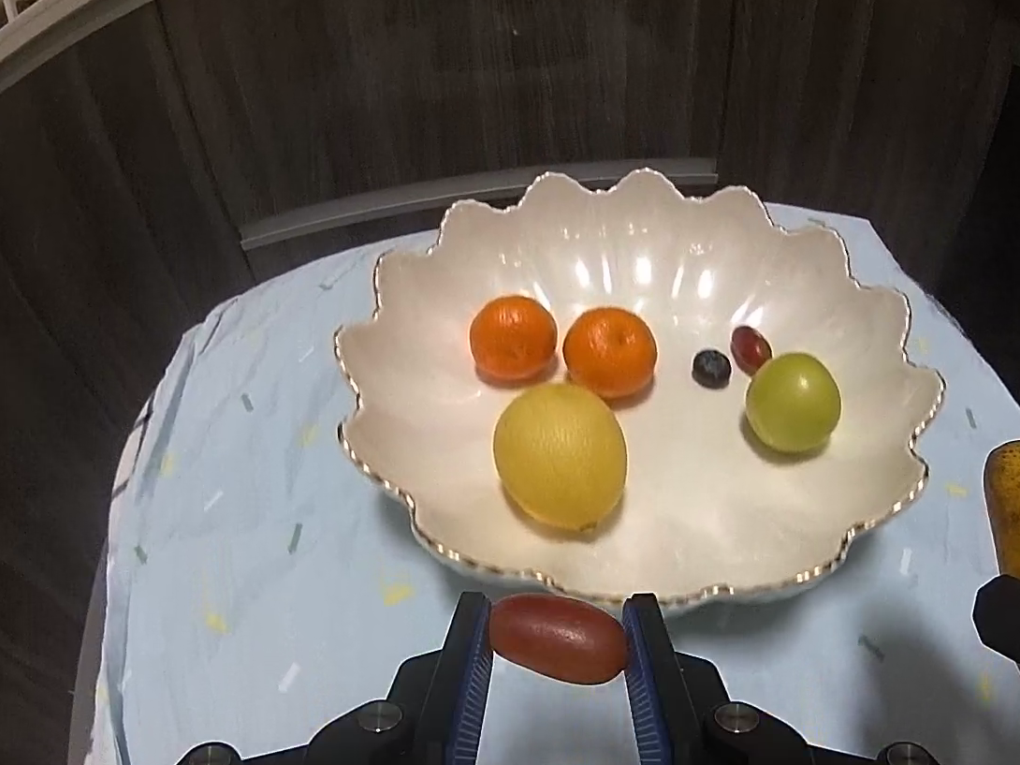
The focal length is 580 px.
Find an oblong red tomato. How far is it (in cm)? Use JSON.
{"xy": [555, 637], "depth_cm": 11.0}
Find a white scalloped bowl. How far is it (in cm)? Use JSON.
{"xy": [711, 519], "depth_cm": 25.3}
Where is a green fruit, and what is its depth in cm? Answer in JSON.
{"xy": [789, 396], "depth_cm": 24.5}
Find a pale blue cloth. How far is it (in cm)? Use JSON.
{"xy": [269, 590], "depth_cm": 23.9}
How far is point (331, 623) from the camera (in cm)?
23.1
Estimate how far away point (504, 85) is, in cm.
49.3
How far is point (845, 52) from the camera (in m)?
0.468
